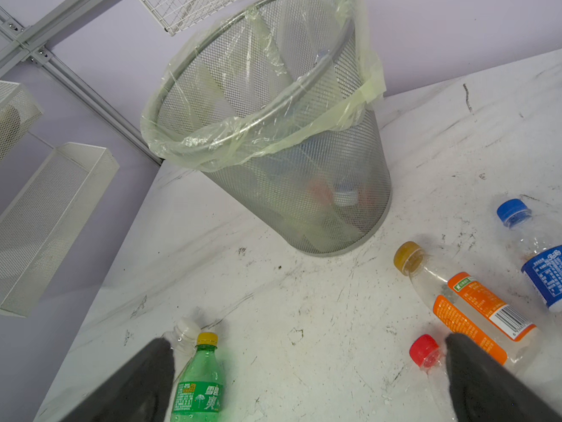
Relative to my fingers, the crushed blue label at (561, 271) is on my right.
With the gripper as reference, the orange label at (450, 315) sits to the right.
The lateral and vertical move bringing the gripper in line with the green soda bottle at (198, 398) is 137 mm to the left and 311 mm down.
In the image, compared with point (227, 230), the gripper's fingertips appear lower.
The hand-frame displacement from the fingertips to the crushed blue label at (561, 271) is 249 mm to the right, 105 mm down and 147 mm forward.
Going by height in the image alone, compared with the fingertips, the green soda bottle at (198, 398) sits lower.
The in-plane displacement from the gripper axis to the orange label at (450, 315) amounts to 156 mm to the right and 163 mm down.
